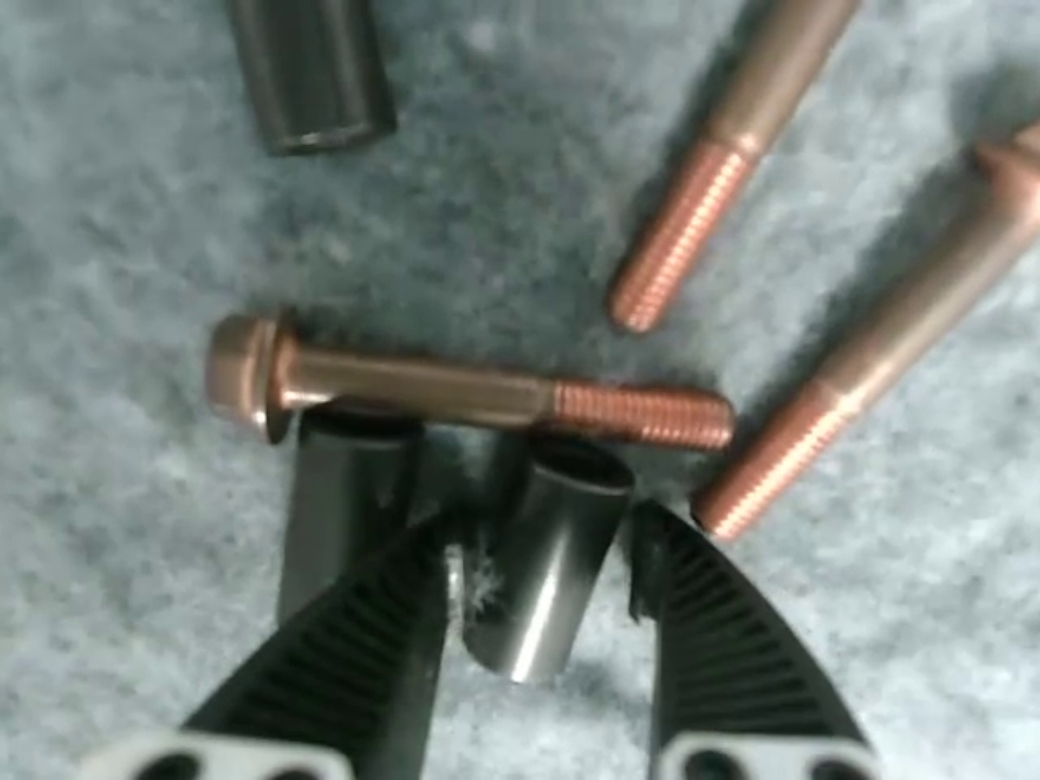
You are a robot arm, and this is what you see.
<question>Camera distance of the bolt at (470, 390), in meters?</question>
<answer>0.102</answer>
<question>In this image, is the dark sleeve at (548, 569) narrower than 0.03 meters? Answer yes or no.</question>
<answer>Yes</answer>
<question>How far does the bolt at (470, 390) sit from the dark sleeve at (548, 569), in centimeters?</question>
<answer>2.8</answer>
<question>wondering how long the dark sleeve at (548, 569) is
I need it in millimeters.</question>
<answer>37</answer>
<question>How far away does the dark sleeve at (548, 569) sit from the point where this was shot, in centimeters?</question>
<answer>10.4</answer>
